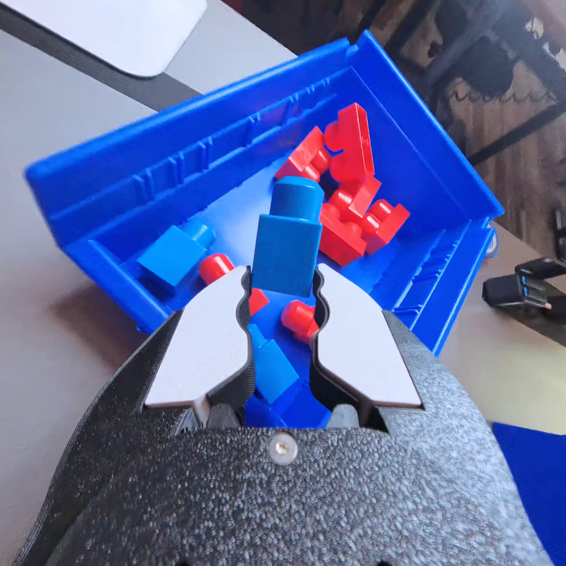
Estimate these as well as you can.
The z-distance from the camera to the light-blue block seen at 286,254 is 12.1cm.
The straight-line distance between the blue bin seen at 171,171 and the light-blue block seen at 286,254 is 9.6cm.
Looking at point 97,18 and the blue bin seen at 171,171, the camera sits closer to the blue bin seen at 171,171.
